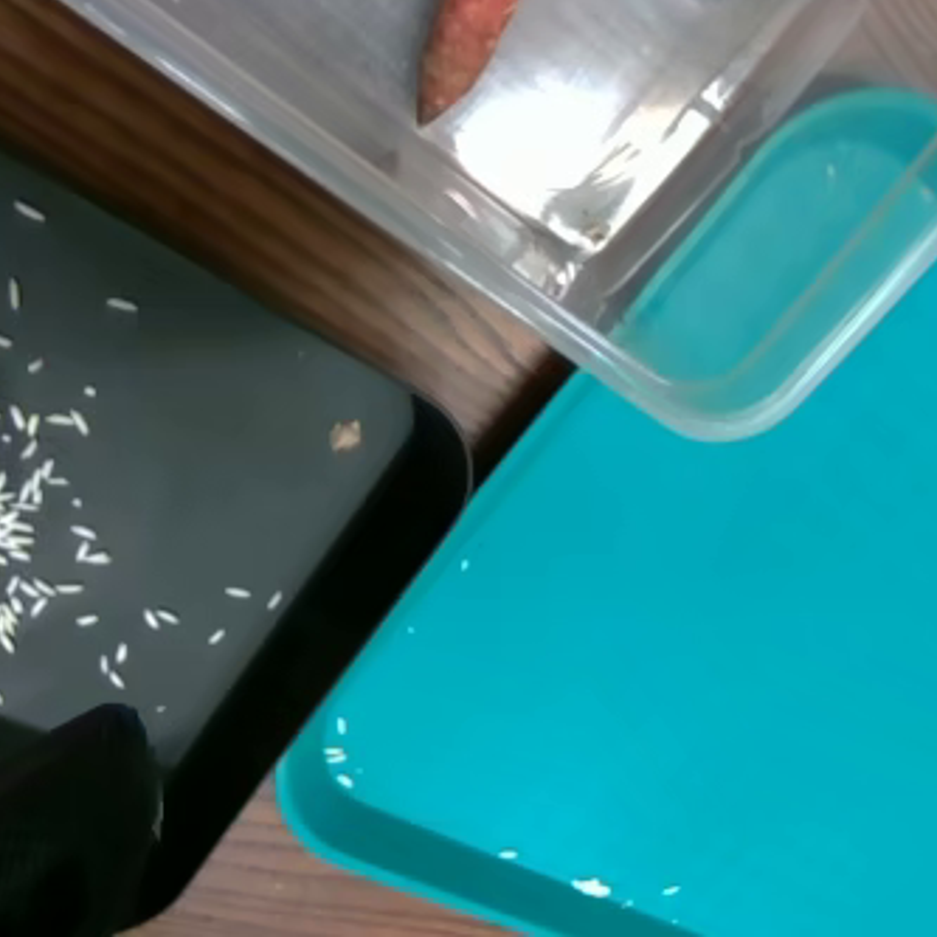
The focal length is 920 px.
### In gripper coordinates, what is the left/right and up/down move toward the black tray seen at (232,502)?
Move the gripper 10.1 centimetres to the left and 5.7 centimetres down.

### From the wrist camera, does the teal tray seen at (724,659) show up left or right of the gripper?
Right for the teal tray seen at (724,659).

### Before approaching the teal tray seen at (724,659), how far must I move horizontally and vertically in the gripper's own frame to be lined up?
The alignment correction needed for the teal tray seen at (724,659) in the gripper's frame is 4.7 centimetres to the right and 14.7 centimetres down.

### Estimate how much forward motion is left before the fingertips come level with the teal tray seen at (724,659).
19.0 centimetres more.

